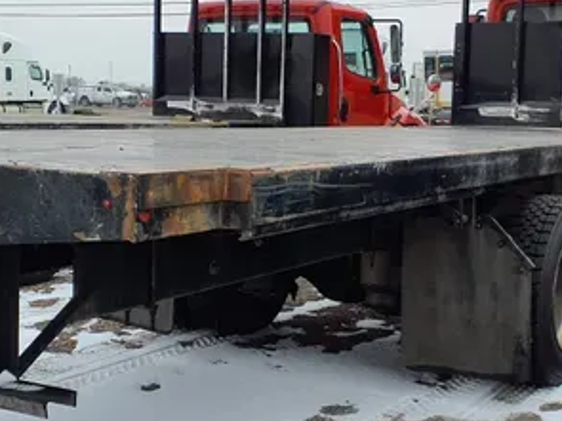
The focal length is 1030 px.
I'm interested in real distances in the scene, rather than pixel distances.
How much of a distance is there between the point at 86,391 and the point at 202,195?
263 cm

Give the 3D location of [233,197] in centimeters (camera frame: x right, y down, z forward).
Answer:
(-14, -4, 301)

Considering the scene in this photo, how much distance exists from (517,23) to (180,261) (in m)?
5.68

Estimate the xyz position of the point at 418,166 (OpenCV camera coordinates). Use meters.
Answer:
(0.52, -0.17, 3.88)

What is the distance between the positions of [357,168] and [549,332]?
216 centimetres

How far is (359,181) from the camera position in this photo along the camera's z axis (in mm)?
3508

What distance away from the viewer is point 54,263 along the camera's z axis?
11.3ft

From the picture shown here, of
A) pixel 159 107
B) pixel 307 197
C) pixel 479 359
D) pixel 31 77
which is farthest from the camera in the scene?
pixel 31 77

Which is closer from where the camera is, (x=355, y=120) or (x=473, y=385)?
(x=473, y=385)

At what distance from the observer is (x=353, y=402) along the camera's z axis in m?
5.17

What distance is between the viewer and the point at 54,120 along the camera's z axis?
8686 millimetres

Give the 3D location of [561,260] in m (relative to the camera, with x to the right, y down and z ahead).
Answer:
(1.50, 0.27, 5.44)

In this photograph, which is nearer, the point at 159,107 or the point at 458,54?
the point at 458,54

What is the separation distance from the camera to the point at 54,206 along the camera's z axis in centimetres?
284

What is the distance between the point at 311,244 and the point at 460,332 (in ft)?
4.49

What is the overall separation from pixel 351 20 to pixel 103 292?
806 centimetres

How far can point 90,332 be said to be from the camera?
21.2 feet

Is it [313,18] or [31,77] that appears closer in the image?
[313,18]

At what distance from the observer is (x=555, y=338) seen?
5.26 meters

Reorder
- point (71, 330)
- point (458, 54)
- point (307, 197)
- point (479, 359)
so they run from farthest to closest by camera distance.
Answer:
1. point (458, 54)
2. point (71, 330)
3. point (479, 359)
4. point (307, 197)

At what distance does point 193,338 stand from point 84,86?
64681 millimetres

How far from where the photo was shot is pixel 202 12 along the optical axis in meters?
11.2

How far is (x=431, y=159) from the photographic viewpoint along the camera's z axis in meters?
3.98
